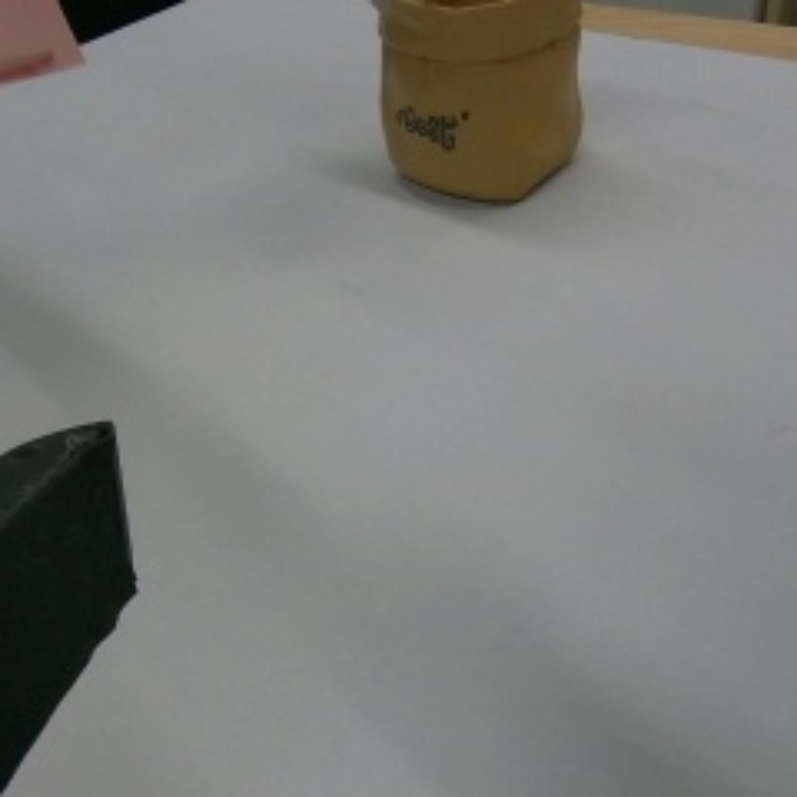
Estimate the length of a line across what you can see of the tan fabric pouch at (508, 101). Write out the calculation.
Real span ≈ 7.8 cm
Edge pixels: (383, 101), (579, 101)
Span in the image = 579 - 383 = 196 px
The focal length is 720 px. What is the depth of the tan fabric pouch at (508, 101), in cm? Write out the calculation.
Distance = focal length * real span / span in the image = 720 * 7.8 / 196 = 28.7 cm
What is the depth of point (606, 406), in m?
0.207
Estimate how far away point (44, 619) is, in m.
0.072
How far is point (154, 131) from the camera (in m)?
0.414
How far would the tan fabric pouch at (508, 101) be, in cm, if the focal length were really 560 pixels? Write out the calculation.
Distance = focal length * real span / span in the image = 560 * 7.8 / 196 = 22.3 cm
